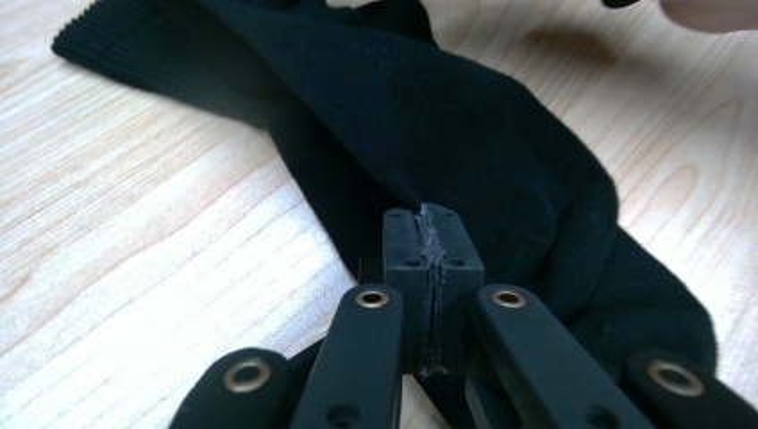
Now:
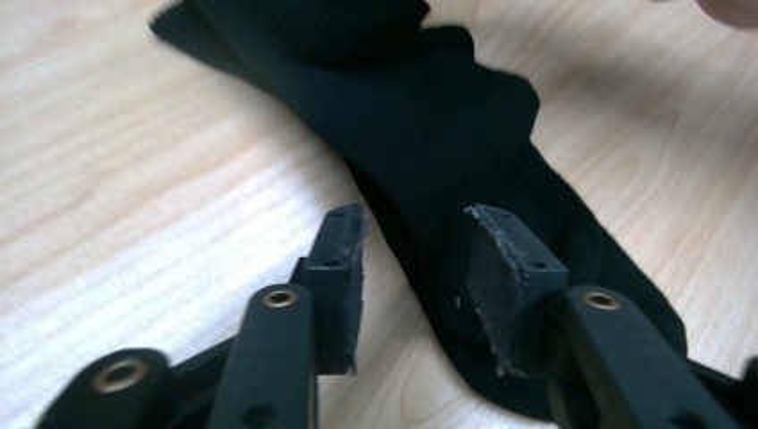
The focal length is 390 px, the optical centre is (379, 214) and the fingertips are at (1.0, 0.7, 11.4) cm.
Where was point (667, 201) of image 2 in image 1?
[742, 217]
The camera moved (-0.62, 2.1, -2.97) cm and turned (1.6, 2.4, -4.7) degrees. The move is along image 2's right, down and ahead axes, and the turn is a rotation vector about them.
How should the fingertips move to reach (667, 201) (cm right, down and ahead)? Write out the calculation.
Match in image 1: (742, 217)
Lens distortion: small
Corrected for the turn = (742, 217) rotated by (-1.6, -2.4, 4.7) degrees = (711, 256)
Disparity in y = 256 - 201 = 55 px
Pixels from centre = 256 - 214 = 42 px
Depth = (focal length * move down - pixels from centre * move ahead) / disparity = (390 * 2.1 - 42 * (-2.97)) / 55 = (819 - (-124.74)) / 55 = 943.74 / 55 = 17.2 cm
Right of the camera ~ 12.9 cm
Down from the camera ~ -0.6 cm
Offset = (right, down, depth) - fingertips = (12.9, -0.6, 17.2) - (1.0, 0.7, 11.4) = (11.9, -1.3, 5.8) cm
Is that point where the fingertips would close? no
